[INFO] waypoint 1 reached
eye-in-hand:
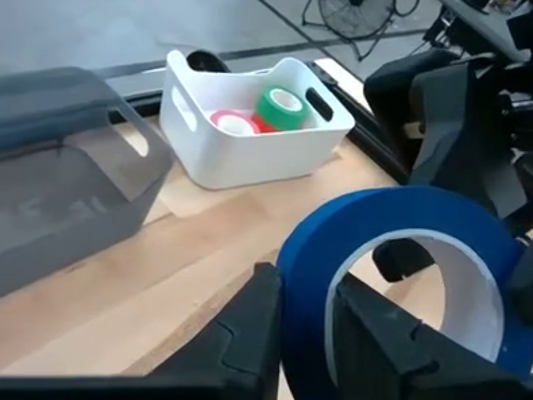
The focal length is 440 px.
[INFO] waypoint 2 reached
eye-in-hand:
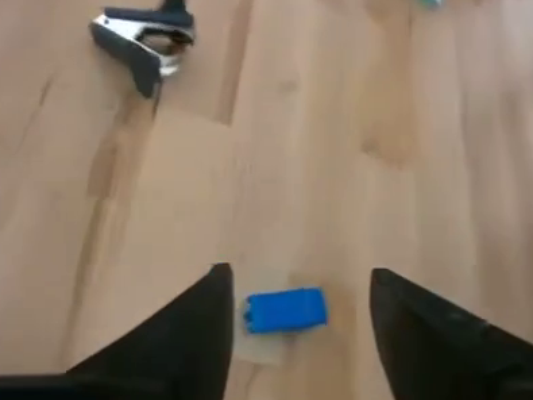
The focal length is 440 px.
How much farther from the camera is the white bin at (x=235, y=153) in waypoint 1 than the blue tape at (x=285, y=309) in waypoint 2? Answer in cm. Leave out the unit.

23.4

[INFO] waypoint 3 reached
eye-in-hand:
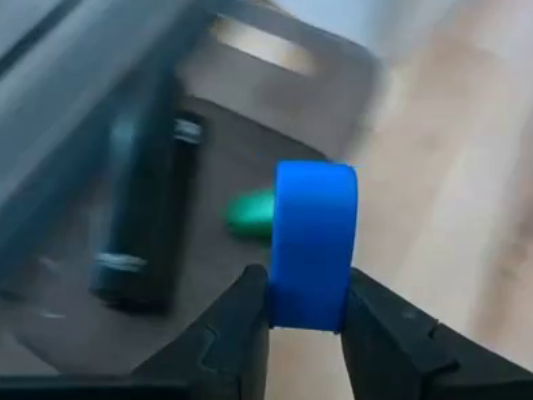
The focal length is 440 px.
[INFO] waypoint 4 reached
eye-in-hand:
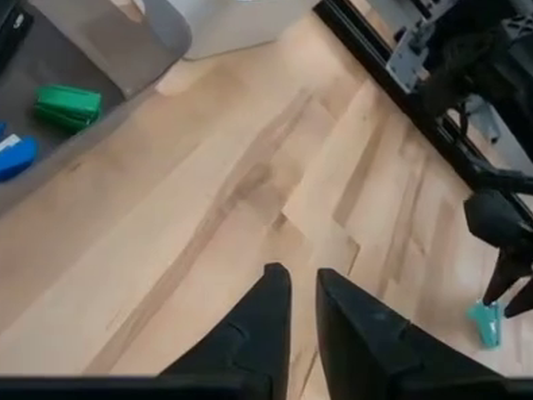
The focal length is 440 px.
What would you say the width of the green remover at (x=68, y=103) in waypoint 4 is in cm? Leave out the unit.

4.2

